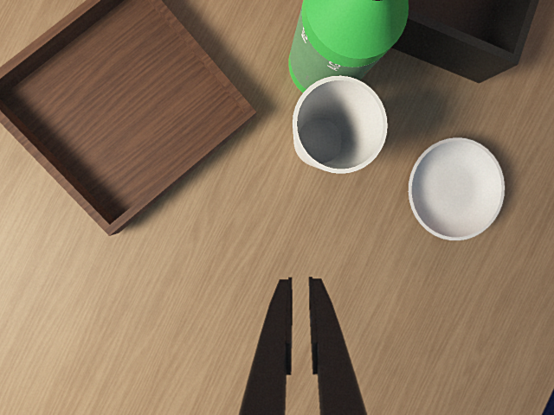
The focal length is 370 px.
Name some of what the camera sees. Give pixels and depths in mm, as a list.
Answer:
- cup (338, 124): 325 mm
- bottle (344, 37): 215 mm
- tray (116, 105): 321 mm
- bowl (456, 188): 341 mm

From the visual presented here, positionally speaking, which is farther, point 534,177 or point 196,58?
point 534,177

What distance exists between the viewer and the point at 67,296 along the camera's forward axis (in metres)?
0.329

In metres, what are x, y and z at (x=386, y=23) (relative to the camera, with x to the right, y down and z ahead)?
(0.063, -0.106, 0.209)

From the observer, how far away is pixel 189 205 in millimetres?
331

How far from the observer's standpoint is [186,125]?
32.5 centimetres

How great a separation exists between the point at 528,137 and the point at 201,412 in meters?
0.406

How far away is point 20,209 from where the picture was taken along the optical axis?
0.324 meters

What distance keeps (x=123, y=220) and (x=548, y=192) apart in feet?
1.306

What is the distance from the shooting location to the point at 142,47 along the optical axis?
320 mm

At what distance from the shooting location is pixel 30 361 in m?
0.329

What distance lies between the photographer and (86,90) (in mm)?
319

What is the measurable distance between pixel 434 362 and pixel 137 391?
0.909 feet

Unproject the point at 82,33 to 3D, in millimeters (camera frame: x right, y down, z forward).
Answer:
(-159, -144, 317)

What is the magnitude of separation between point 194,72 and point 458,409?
0.406 meters

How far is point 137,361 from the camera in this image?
335 millimetres
